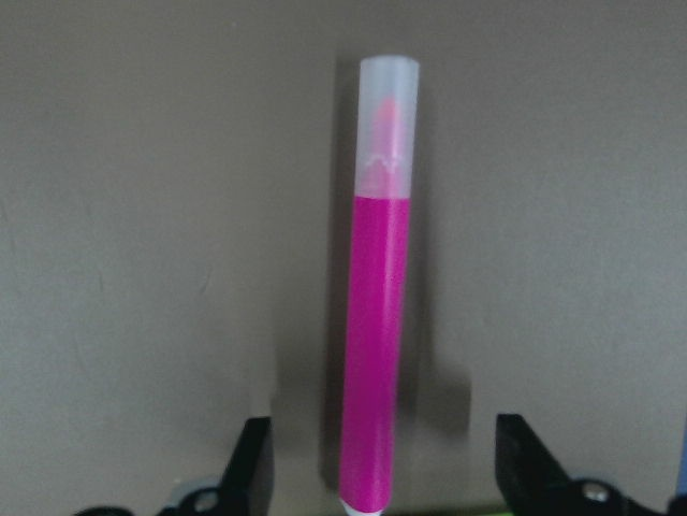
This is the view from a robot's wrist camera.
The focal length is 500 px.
How far does the camera sit from the point at 193,129? Report lengths in millimeters. Leave out the unit.
136
What's the camera depth reading for the point at 552,378? Report lengths in millimeters. Leave out the unit.
158
The point at 657,59 is how far from the point at 553,267? Report lengths in millimeters. Leave out the unit.
65
From this vantage point, how far off is the point at 513,398? Report lengths in millimeters. Leave out the unit.
158
How far does the camera sit from the point at 553,267? Report lengths in millimeters. Leave out the unit.
150
